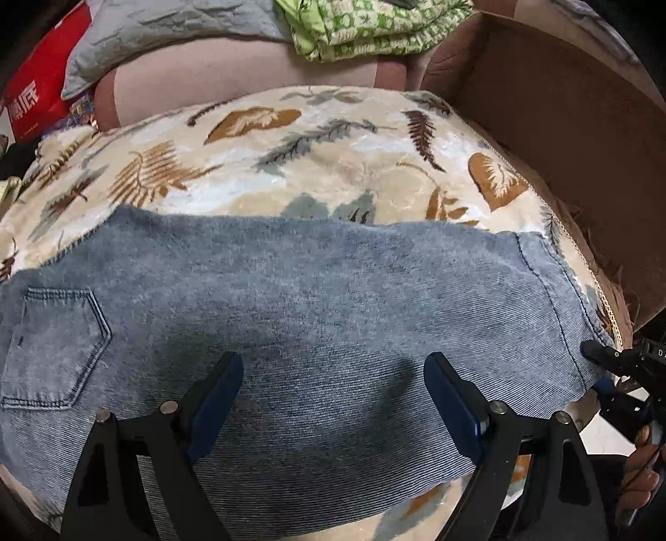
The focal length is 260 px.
Question: Estimate the true distance between the faded blue denim pants at <316, 316> and the cream leaf-patterned plush blanket at <291, 167>. Measure in centimetres.
Answer: About 17.2cm, straight-line.

Question: Measure how far the spot at <188, 212> and the spot at <262, 274> are from each other. Measure in centimetres.
Answer: Estimated: 10.8cm.

Question: Which is closer to the camera if you compare the cream leaf-patterned plush blanket at <291, 167> and the faded blue denim pants at <316, 316>?
Answer: The faded blue denim pants is the nearer one.

Question: how far is the spot at <132, 391> from the spot at <290, 475> in real life
Measure in centimetres.
Answer: Around 10.3cm, point to point.

Question: Under 70cm from the camera, the spot at <214, 101>? Reply YES or NO.
Answer: YES

